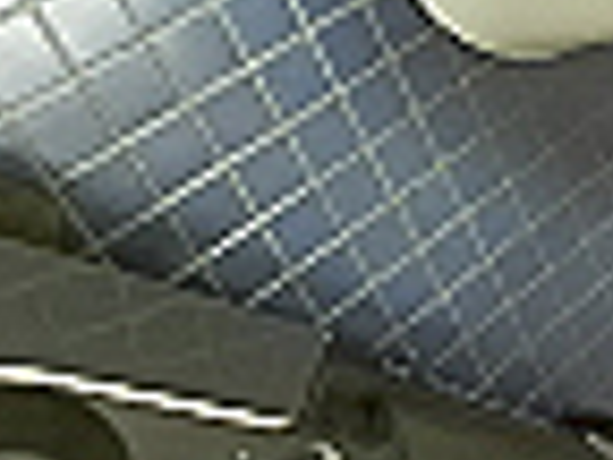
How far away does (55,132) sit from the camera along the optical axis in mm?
533

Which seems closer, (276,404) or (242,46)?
(276,404)

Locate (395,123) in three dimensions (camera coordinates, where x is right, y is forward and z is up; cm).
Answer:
(7.4, 62.3, 8.8)

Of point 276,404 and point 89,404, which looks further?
point 276,404

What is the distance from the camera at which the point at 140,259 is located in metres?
0.569

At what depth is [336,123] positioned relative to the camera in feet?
1.980

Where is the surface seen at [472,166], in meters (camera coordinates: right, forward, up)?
(0.147, 0.658, 0.056)

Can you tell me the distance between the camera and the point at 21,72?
0.521 metres

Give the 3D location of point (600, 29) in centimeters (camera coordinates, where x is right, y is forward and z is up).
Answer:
(20.6, 50.8, 14.1)

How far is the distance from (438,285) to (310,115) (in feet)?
0.635

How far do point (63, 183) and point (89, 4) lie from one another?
0.121 meters

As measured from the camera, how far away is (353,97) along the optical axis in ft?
1.985

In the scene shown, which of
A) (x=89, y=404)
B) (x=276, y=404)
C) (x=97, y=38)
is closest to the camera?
(x=89, y=404)

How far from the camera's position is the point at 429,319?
672mm

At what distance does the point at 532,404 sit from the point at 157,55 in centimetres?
47.8

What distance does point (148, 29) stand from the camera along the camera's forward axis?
537 millimetres

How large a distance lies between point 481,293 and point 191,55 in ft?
1.087

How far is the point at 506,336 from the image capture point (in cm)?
70.9

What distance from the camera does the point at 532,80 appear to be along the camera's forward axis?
2.177 ft

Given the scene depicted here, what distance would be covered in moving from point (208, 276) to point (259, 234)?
49 mm

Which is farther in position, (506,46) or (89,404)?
(506,46)

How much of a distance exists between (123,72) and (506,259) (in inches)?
14.60

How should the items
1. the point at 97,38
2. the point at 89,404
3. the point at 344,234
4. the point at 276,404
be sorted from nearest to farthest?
the point at 89,404, the point at 276,404, the point at 97,38, the point at 344,234
